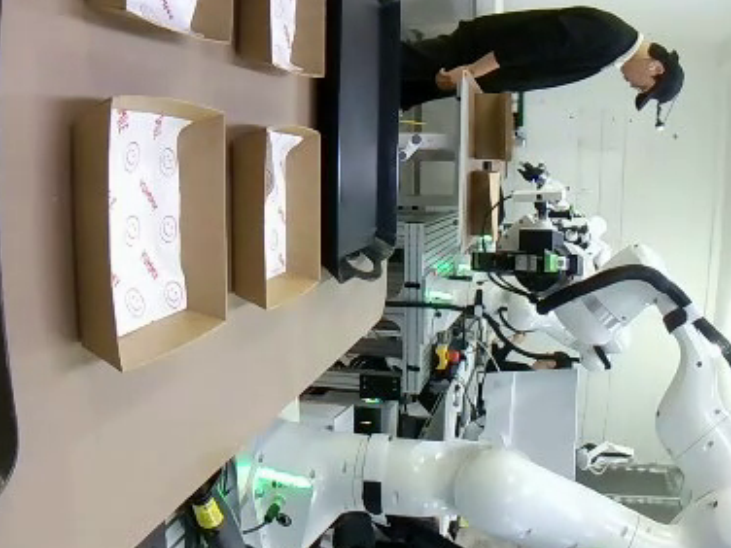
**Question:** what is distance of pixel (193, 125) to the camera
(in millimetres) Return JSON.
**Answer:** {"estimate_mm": 458}

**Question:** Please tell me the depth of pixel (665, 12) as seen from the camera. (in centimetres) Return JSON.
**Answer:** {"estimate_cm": 391.6}

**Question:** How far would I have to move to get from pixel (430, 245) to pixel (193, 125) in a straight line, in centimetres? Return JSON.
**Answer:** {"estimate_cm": 237.9}

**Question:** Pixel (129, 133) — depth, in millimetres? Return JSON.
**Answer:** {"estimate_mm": 398}

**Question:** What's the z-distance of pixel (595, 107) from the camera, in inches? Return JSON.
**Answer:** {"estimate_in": 167.5}

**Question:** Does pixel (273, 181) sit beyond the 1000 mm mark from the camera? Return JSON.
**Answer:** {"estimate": false}

